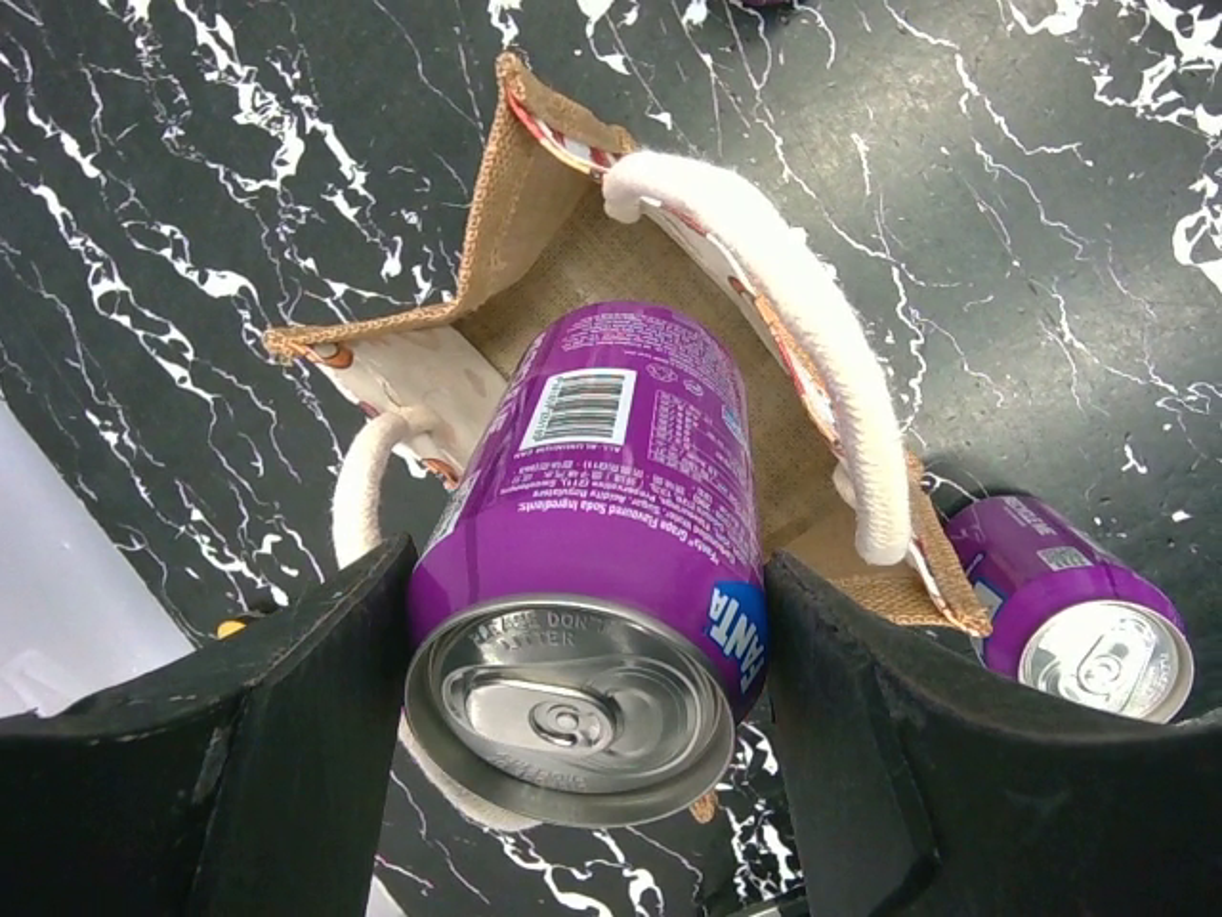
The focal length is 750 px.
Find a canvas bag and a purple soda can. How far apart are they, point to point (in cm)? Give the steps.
Canvas bag: pixel (554, 272), depth ≈ 37.2 cm
Purple soda can: pixel (587, 625), depth ≈ 10.7 cm
Gap in the image plane ≈ 11.9 cm
Depth gap = 37.2 − 10.7 = 26.5 cm
Straight-line distance = √(gap in the image plane² + depth gap²) = √(11.9² + 26.5²) = 29.0 cm
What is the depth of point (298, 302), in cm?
40.6
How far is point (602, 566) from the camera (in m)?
0.109
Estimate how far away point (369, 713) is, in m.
0.108
